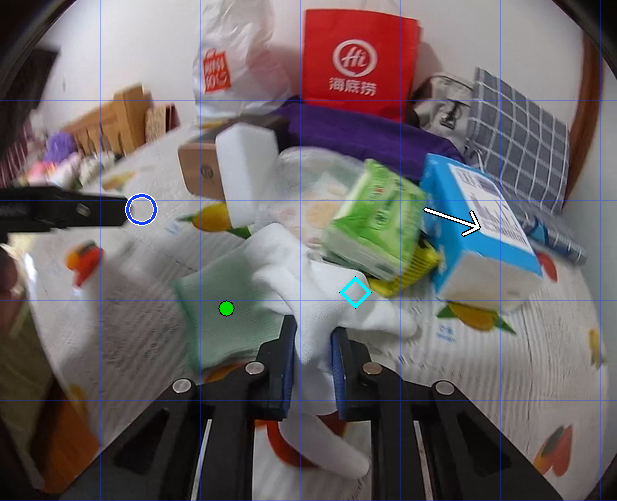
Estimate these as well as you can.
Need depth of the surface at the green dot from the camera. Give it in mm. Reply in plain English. It's about 134 mm away.
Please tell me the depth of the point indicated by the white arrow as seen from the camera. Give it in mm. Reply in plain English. About 136 mm.
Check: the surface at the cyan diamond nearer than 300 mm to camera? Yes
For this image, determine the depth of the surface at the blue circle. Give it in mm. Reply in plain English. Its depth is about 217 mm.
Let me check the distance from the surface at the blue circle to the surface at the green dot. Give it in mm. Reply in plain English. About 190 mm, straight-line.
